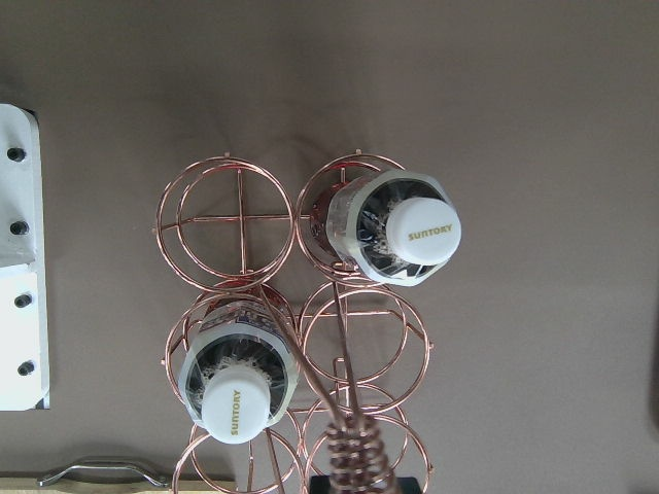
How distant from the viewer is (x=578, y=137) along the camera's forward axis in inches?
16.73

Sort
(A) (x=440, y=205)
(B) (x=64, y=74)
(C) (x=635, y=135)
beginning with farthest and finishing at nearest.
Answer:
(C) (x=635, y=135), (B) (x=64, y=74), (A) (x=440, y=205)

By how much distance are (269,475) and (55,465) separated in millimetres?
196

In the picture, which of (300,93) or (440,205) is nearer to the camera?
(440,205)

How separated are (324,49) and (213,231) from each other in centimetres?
18.0

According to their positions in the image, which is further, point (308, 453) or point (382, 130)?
point (308, 453)

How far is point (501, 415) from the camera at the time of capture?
18.10 inches

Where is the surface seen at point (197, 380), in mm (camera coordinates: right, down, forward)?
(-66, 65, 239)

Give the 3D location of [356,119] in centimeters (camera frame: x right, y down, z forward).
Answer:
(2.3, -11.1, 41.0)

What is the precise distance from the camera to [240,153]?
0.408m

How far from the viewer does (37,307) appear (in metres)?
0.404

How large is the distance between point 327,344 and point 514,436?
206mm

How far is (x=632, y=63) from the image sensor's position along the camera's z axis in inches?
16.48

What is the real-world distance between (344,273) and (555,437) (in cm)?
27.0

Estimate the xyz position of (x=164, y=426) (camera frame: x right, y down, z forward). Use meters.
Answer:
(-0.152, 0.162, 0.438)

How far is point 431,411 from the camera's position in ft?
1.490

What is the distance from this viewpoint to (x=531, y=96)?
0.417 m

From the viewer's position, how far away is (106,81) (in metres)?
0.392

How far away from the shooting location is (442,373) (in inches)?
17.69

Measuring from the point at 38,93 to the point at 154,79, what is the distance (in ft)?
0.310

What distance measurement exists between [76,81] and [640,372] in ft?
1.883

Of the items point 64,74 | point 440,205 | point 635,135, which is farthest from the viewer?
point 635,135

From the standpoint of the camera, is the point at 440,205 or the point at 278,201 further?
the point at 278,201
